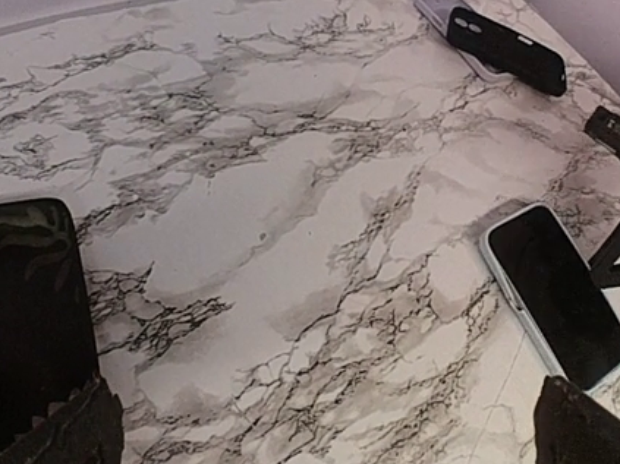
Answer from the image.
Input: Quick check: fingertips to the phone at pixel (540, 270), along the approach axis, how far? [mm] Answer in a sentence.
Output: In the pointing direction, the distance still to close between the jaws and the phone at pixel (540, 270) is 222 mm.
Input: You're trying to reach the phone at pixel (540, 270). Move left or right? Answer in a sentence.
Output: To grasp the phone at pixel (540, 270), the jaws have to slide right.
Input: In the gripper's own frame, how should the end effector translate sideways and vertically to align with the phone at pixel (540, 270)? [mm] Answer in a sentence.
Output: In the gripper frame, pointing the fingers straight at the phone at pixel (540, 270) calls for a shift of 166 mm to the right and 137 mm down.
